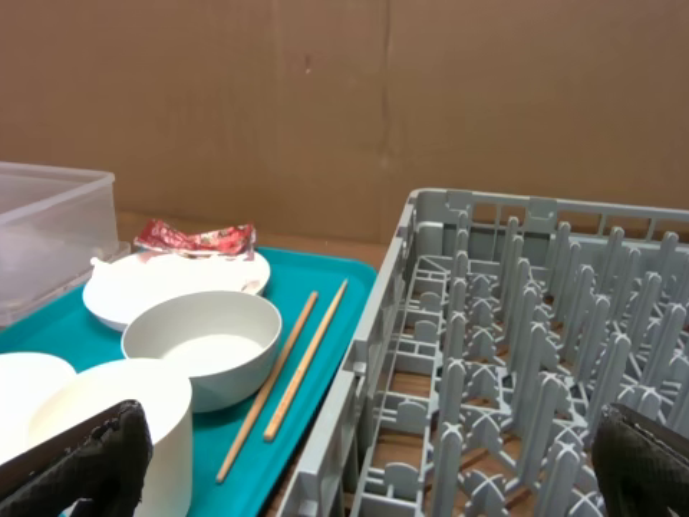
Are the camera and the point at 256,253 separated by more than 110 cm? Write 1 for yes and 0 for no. 0
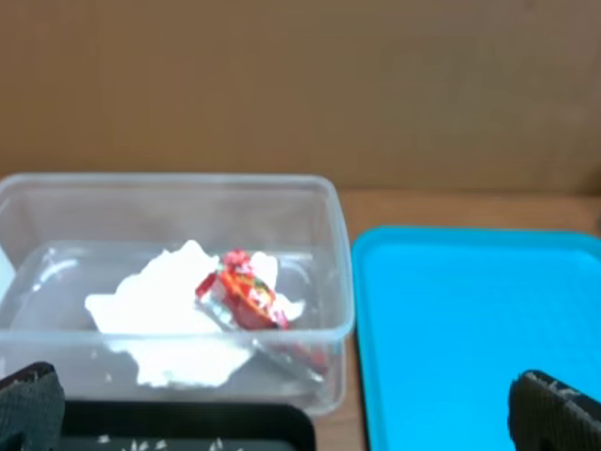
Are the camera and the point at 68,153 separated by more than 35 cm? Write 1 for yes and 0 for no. 1
